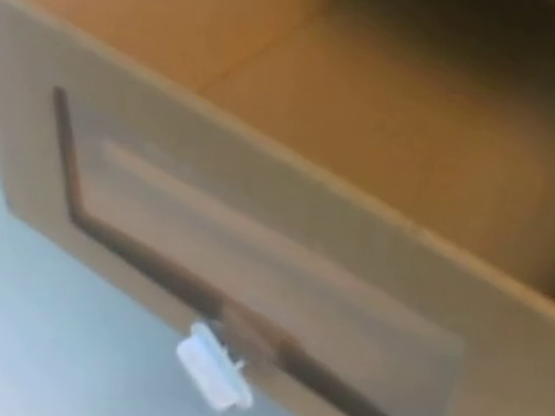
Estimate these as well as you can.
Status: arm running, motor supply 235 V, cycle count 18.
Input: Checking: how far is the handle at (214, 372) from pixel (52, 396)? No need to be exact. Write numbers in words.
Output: One hundred seventy-five millimetres.
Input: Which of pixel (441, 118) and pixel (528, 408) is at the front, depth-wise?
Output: Pixel (528, 408).
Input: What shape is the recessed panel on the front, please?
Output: Roughly rectangular
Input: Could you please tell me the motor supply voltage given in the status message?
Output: 235 V
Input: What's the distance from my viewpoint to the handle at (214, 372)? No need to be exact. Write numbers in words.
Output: Three hundred ninety-three millimetres.
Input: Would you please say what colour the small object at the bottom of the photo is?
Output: The small object at the bottom is white.
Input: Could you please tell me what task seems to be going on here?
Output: Opening or closing a drawer
